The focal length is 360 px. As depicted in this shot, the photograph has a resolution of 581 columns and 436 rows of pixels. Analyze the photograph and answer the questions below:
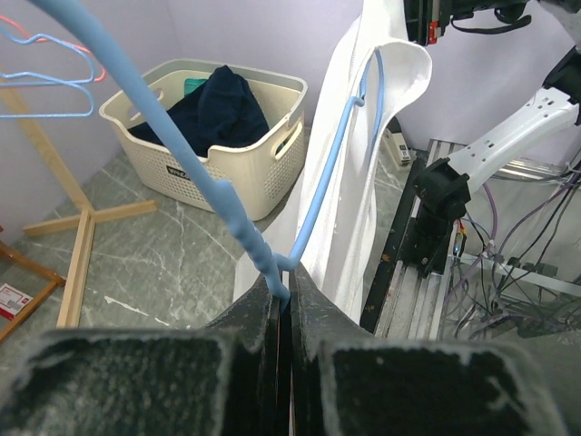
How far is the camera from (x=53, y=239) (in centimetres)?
73.0

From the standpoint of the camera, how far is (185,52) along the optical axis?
38.84 inches

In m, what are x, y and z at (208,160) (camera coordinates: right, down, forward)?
(-0.141, -0.104, 0.614)

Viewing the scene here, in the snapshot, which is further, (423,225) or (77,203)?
(77,203)

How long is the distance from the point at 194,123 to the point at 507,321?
1021mm

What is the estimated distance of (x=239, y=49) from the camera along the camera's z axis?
911mm

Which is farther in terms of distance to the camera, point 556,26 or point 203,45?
point 203,45

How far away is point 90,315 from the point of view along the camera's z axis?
608 millimetres

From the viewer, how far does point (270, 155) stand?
631mm

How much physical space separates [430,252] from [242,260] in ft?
1.12

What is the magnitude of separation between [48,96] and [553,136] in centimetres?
106.7

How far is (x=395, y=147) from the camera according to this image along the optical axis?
81.3cm

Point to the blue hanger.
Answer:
(177,150)

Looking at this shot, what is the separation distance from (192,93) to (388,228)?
0.52 m

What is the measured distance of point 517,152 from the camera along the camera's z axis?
1.824ft

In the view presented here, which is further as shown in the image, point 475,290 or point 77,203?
point 475,290

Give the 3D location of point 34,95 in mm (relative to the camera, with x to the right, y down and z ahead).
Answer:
(-508, -248, 698)

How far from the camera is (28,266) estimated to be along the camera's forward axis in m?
0.65
